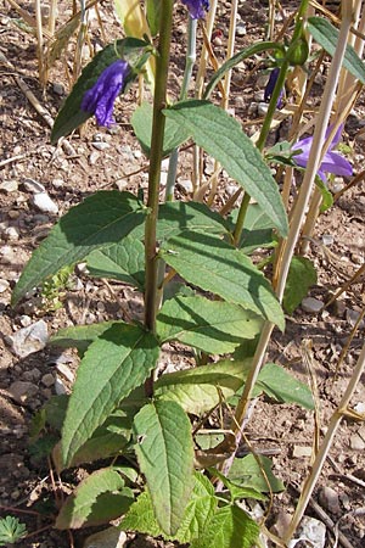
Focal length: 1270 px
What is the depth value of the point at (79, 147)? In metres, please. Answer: 0.874
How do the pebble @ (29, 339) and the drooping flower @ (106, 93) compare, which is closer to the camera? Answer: drooping flower
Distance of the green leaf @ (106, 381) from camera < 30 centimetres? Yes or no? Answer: no
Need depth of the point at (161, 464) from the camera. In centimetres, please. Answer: 56.8
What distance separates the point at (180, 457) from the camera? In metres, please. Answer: 0.567
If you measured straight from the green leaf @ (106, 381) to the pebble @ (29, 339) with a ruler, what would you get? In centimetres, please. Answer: 19.8
